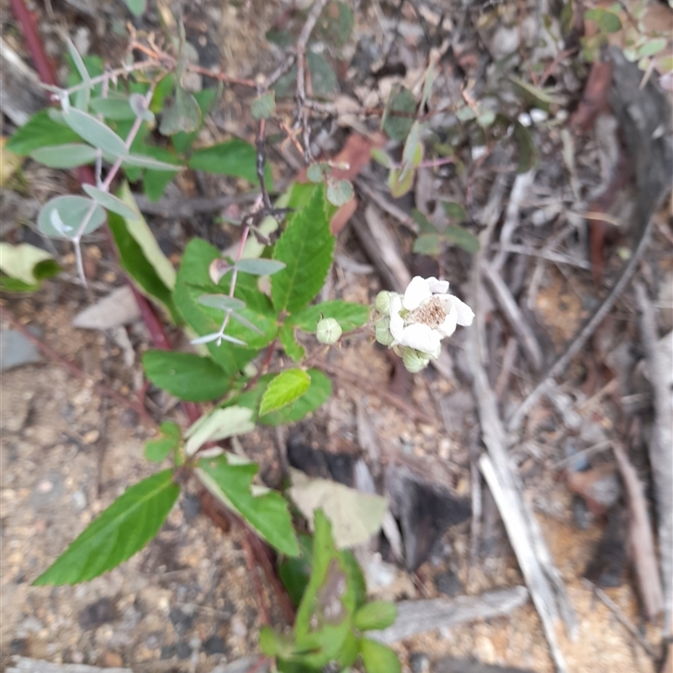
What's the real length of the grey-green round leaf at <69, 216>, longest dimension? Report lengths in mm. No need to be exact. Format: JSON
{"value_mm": 23}
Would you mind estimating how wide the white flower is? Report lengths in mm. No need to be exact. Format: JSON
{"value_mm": 23}
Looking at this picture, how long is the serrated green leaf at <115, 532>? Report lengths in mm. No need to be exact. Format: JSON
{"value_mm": 59}
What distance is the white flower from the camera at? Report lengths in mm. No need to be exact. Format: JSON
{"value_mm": 247}
